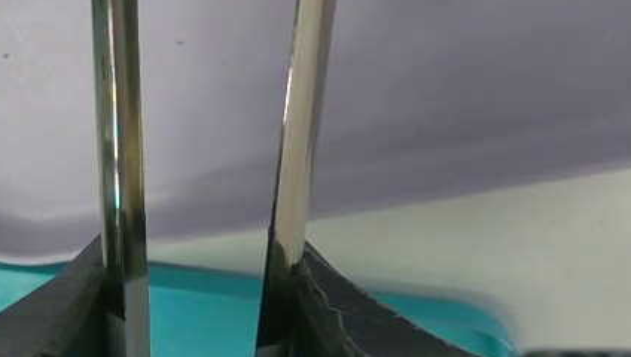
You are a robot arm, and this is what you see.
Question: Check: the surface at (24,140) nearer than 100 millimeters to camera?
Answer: No

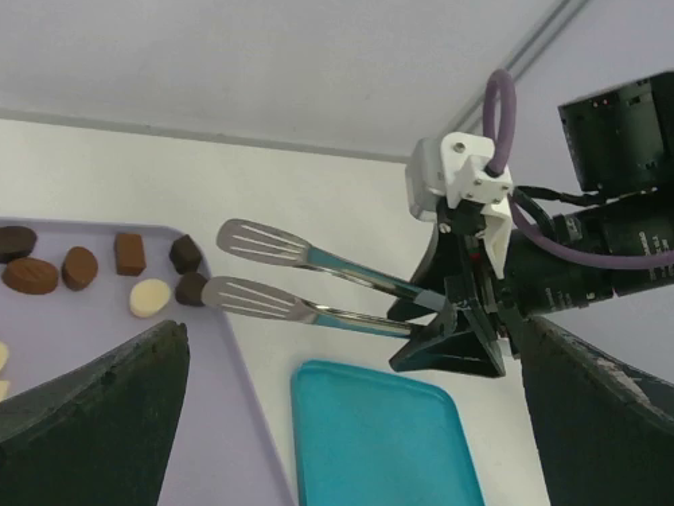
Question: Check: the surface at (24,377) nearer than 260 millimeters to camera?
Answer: No

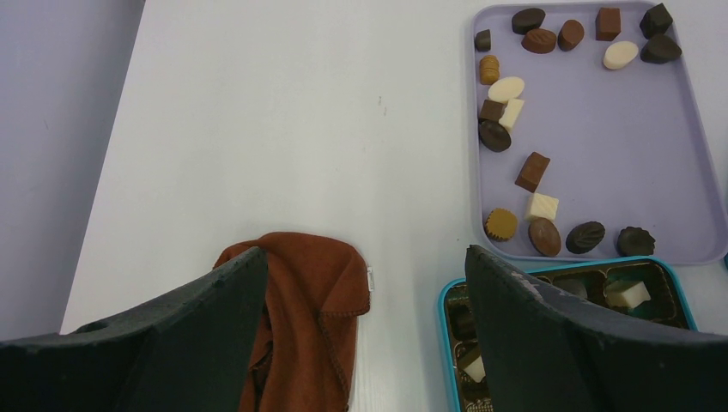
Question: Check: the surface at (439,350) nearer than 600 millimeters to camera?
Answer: Yes

